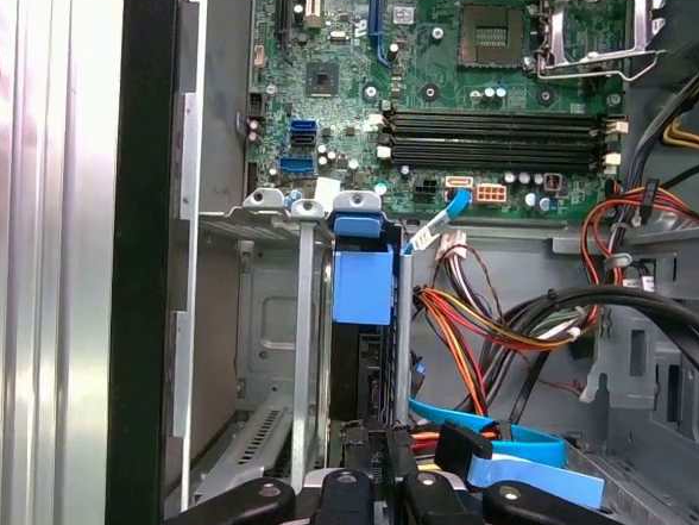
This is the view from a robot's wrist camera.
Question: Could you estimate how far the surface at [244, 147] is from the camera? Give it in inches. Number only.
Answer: 12.3

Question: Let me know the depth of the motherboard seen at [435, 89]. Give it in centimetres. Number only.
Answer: 31.1

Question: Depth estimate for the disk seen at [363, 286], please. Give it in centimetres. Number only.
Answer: 17.1

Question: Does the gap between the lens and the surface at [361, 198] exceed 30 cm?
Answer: No

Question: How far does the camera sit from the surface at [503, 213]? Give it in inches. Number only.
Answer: 12.2

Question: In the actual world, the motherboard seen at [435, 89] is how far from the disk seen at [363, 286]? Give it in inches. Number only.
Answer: 7.6

